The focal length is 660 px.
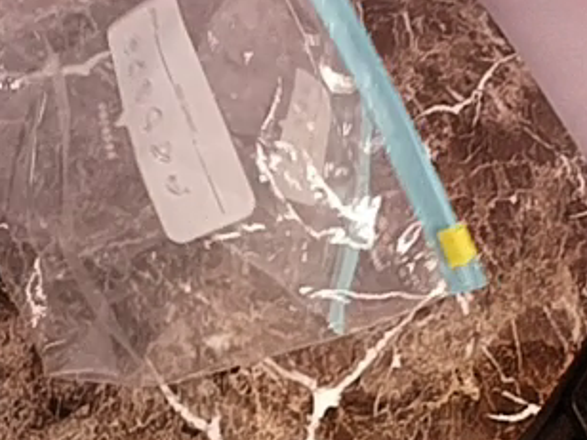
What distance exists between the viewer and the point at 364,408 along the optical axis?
1.136 ft

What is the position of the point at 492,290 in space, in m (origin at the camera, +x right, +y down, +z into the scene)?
(0.140, 0.049, 0.443)

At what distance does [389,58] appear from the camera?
19.05 inches

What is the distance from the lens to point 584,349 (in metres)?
0.48

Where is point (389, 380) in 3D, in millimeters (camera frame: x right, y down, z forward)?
(56, 91, 363)

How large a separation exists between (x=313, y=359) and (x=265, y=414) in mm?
43

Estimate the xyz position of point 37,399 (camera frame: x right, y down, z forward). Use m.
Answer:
(-0.106, 0.077, 0.254)

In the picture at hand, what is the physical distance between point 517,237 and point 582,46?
277 millimetres

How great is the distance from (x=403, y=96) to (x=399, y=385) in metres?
0.21

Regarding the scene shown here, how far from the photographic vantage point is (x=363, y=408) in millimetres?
345

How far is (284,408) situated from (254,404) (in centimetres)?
1.7

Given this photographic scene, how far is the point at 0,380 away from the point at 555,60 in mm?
626

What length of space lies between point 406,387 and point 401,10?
312 millimetres

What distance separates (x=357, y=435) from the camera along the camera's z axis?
0.34 metres

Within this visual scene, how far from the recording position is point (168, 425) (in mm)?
283

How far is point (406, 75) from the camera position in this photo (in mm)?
485

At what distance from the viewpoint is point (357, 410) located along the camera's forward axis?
343mm

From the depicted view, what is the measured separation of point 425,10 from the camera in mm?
544
